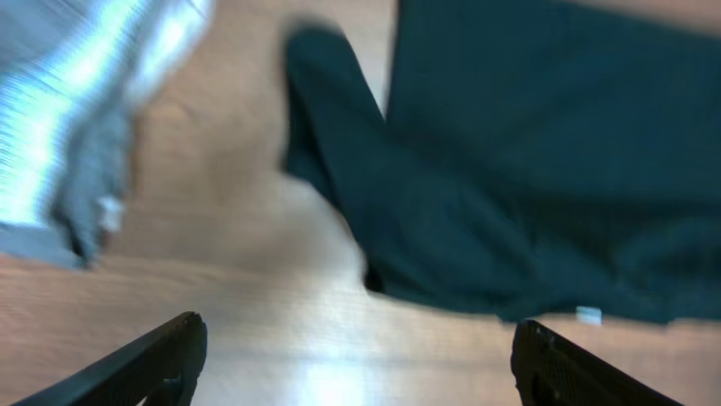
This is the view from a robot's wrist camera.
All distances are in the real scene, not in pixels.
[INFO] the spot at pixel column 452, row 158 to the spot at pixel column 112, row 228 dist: 0.28 m
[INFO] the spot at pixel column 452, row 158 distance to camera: 0.32 m
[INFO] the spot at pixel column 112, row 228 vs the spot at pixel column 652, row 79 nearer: the spot at pixel column 112, row 228
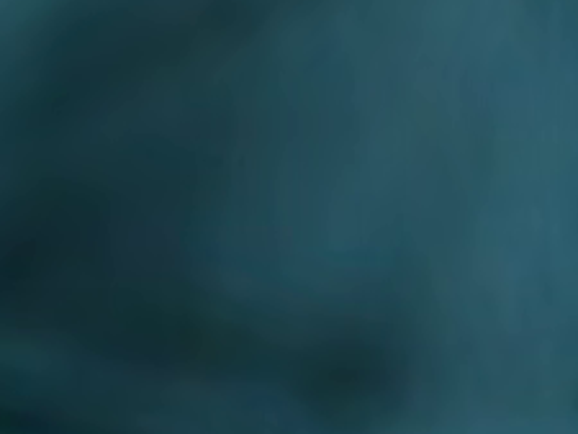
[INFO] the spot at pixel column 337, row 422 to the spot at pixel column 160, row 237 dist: 0.08 m
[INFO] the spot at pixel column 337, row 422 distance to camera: 0.24 m
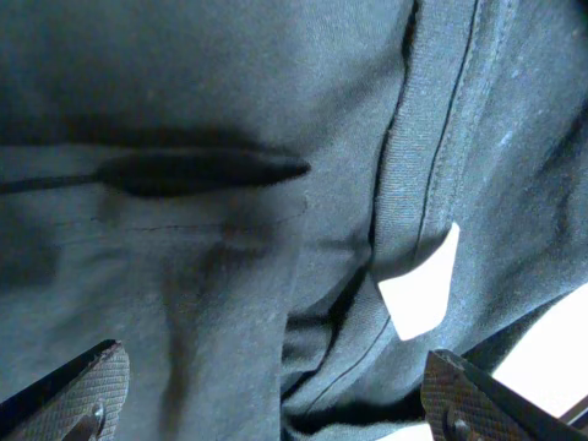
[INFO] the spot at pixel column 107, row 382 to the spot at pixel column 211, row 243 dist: 0.05 m
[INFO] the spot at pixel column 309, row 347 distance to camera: 0.16 m
